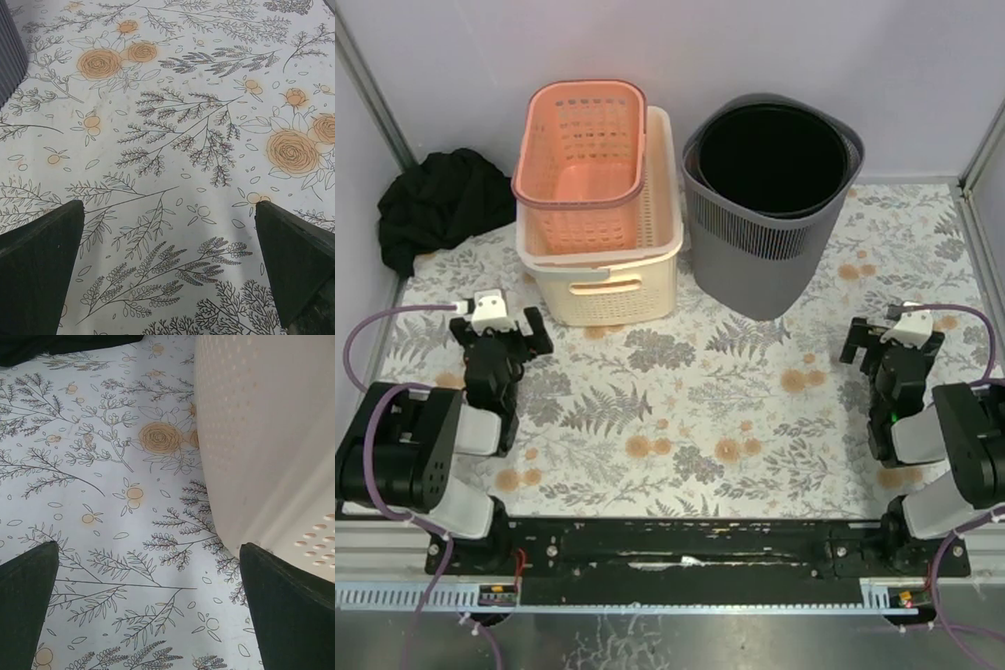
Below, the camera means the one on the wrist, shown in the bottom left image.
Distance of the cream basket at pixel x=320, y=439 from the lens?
0.108 metres

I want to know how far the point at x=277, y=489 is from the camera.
0.137 metres

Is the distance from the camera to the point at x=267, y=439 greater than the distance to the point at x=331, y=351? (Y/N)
Y

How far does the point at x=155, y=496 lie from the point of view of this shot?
0.255 metres

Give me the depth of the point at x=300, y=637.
0.091 metres

